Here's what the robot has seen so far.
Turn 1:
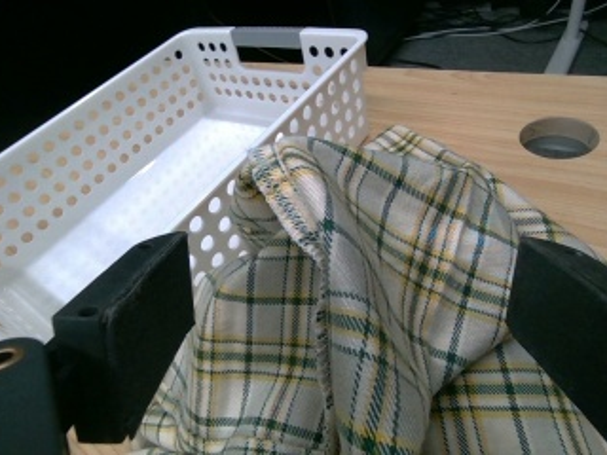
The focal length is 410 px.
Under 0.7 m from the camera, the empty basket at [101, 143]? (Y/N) Y
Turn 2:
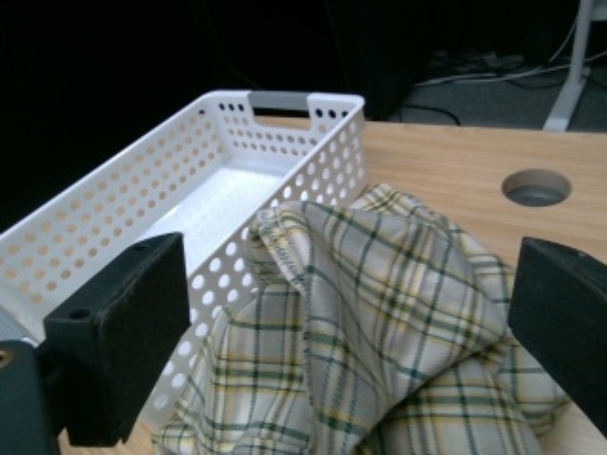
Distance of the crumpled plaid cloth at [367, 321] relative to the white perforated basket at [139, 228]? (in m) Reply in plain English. The real-world distance between the white perforated basket at [139, 228] and the crumpled plaid cloth at [367, 321] is approximately 0.335 m.
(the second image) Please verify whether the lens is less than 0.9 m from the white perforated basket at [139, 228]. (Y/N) Y
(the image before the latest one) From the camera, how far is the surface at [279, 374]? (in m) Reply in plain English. The surface at [279, 374] has a depth from the camera of 0.143 m.
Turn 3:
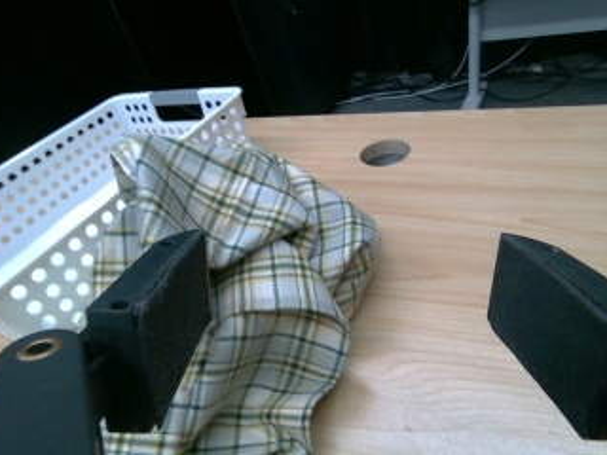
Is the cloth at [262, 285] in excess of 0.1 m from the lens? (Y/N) Y
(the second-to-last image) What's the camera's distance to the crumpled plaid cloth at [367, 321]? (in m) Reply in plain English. The camera's distance to the crumpled plaid cloth at [367, 321] comes out to 0.154 m.
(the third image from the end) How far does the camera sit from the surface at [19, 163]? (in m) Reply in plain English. The surface at [19, 163] has a depth from the camera of 0.318 m.
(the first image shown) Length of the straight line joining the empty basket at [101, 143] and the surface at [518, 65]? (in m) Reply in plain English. The 3D distance between the empty basket at [101, 143] and the surface at [518, 65] comes to 1.512 m.
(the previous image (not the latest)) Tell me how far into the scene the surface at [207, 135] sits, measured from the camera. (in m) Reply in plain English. The camera is separated from the surface at [207, 135] by 0.466 m.
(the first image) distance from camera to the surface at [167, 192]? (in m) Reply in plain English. The distance from the camera to the surface at [167, 192] is 0.364 m.
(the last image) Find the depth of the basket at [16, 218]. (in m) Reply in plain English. In camera coordinates, the basket at [16, 218] has a depth of 0.433 m.
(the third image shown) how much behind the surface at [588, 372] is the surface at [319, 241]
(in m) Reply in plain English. The surface at [319, 241] sits deeper in the scene than the surface at [588, 372], by 0.181 m.
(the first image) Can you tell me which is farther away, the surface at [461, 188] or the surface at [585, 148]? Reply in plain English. Of the surface at [461, 188] and the surface at [585, 148], the more remote from the camera is the surface at [585, 148].
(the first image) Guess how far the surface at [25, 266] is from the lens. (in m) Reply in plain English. Measured from the camera, the surface at [25, 266] is 0.337 m away.
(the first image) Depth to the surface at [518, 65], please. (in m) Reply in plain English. Measured from the camera, the surface at [518, 65] is 1.437 m away.
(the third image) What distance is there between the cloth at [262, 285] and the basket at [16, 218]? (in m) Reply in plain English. The 3D distance between the cloth at [262, 285] and the basket at [16, 218] comes to 0.358 m.
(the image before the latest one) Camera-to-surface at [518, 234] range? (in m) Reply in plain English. The camera sees the surface at [518, 234] at a depth of 0.297 m.
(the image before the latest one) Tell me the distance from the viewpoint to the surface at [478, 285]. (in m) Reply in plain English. The surface at [478, 285] sits 0.176 m from the camera.
